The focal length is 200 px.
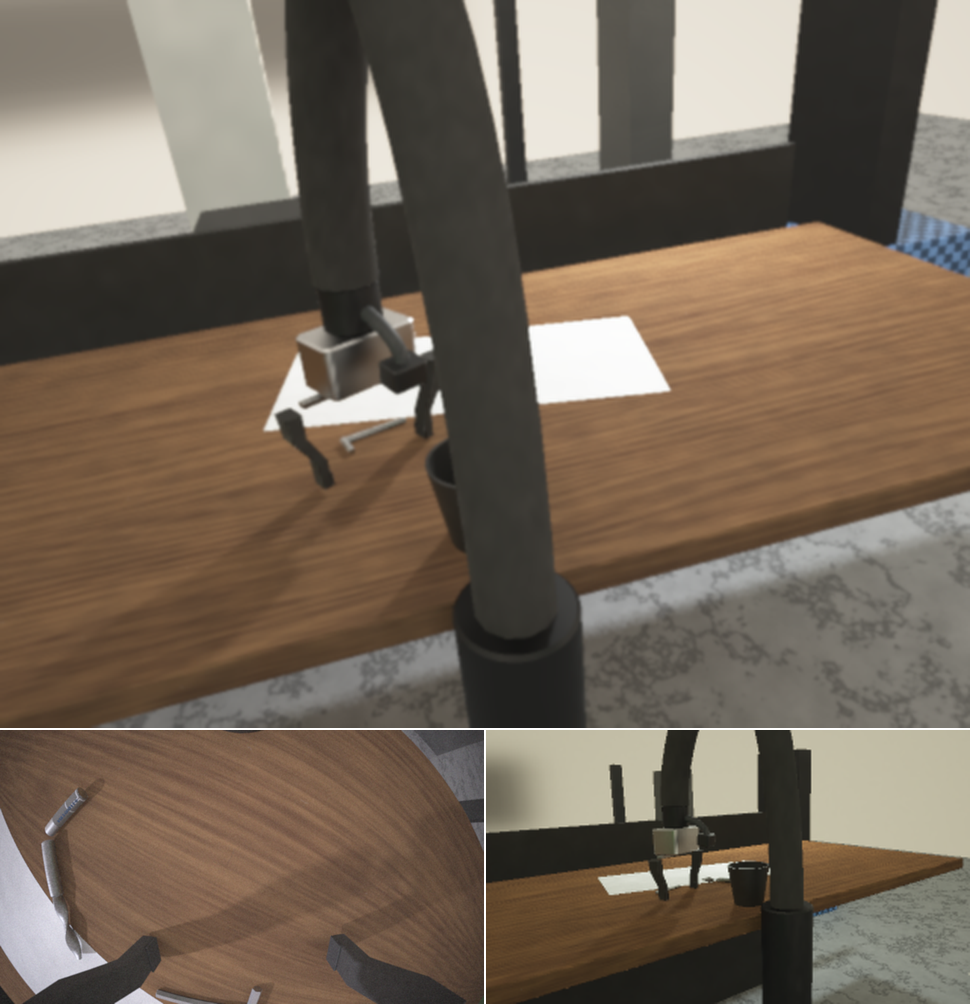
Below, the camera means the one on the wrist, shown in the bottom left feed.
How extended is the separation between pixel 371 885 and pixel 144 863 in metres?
0.144

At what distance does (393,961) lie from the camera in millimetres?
122

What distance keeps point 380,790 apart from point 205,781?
0.374 ft

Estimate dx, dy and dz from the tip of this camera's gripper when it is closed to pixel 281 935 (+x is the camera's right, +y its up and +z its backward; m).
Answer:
(0.023, 0.010, -0.004)

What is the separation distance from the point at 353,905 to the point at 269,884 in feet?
0.195

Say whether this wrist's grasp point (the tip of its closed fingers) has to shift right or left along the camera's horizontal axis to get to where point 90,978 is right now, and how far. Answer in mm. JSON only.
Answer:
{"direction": "left", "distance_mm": 68}

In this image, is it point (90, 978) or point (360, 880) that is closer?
point (90, 978)

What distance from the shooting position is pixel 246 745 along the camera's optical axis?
9.8 centimetres

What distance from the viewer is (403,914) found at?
0.379 feet

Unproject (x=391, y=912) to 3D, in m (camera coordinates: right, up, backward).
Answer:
(0.112, -0.034, -0.115)

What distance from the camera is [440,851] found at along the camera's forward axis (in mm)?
110

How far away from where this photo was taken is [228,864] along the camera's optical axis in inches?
4.21

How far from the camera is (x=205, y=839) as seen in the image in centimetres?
10.5

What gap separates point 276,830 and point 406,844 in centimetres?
10.2

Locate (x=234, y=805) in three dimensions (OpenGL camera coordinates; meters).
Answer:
(-0.004, 0.033, -0.103)

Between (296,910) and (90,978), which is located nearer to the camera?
(90,978)

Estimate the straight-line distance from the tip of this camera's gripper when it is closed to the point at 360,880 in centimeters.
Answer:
8.6

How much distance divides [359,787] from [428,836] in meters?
0.082

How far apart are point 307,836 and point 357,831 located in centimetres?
3.5

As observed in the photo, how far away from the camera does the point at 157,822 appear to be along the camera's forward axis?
103mm

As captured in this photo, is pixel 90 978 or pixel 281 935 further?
pixel 281 935

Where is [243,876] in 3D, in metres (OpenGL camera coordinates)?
(0.001, -0.005, -0.108)

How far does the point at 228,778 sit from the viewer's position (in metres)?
0.101

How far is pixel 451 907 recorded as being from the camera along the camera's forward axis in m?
0.119
